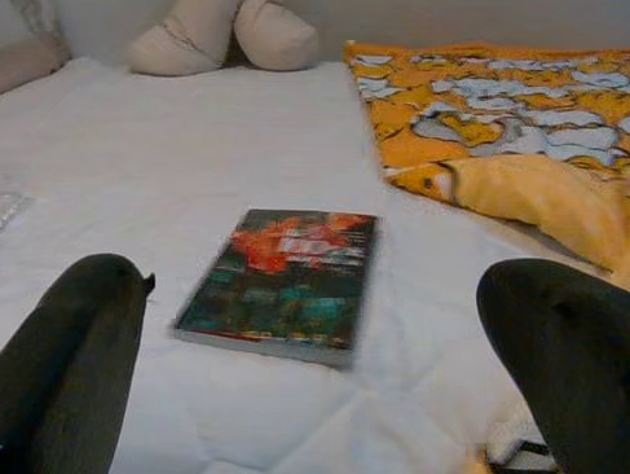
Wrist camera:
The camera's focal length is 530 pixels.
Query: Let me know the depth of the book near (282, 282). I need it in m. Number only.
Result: 0.446
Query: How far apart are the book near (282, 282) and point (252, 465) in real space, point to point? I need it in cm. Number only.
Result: 15.4
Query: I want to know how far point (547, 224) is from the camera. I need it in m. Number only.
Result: 0.504
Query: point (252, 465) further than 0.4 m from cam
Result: Nope.
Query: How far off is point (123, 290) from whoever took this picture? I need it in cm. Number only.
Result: 8.9
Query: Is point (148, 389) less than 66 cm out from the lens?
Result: Yep.
